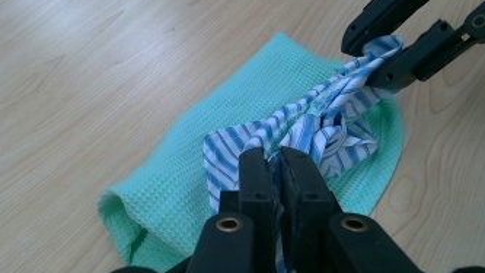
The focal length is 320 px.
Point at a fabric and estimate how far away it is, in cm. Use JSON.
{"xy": [153, 209], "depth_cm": 16.2}
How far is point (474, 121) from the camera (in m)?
0.195
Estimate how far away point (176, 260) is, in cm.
16.4
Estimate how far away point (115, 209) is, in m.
0.177
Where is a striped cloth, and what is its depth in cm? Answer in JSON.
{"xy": [319, 126], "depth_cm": 15.5}
